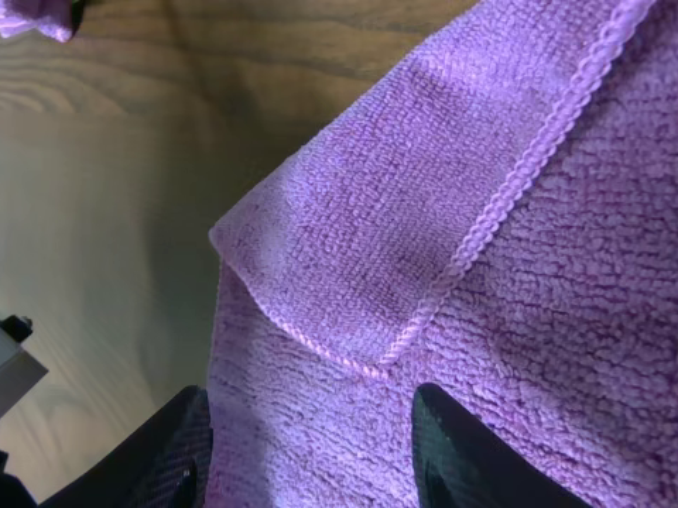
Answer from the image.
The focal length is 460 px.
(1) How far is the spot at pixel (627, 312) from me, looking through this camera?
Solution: 0.098 m
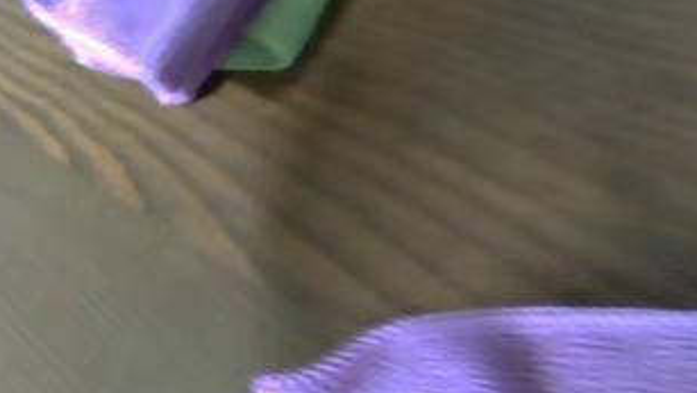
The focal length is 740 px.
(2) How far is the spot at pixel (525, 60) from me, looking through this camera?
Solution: 0.232 m
